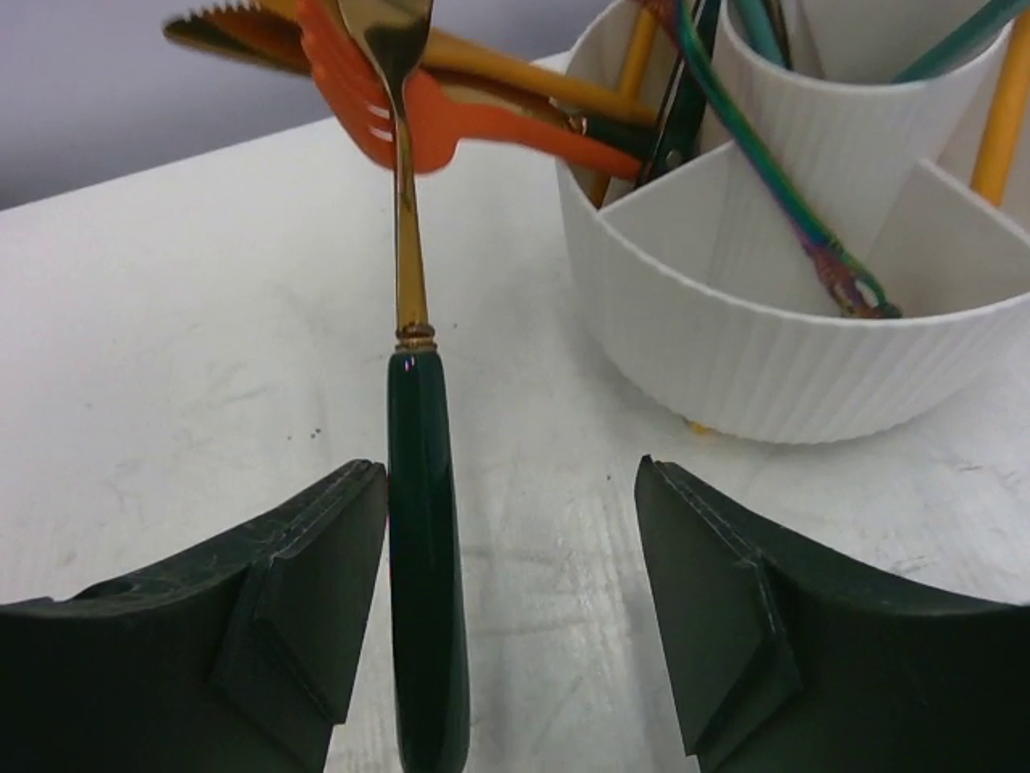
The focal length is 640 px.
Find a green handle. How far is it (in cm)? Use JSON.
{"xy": [430, 656], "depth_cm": 11.6}
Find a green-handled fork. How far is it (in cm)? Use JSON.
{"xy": [388, 28], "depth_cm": 11.4}
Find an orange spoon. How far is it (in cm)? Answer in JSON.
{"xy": [348, 84], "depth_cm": 10.9}
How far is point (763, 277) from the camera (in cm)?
18.6
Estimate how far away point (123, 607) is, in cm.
6.0
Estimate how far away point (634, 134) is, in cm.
17.8
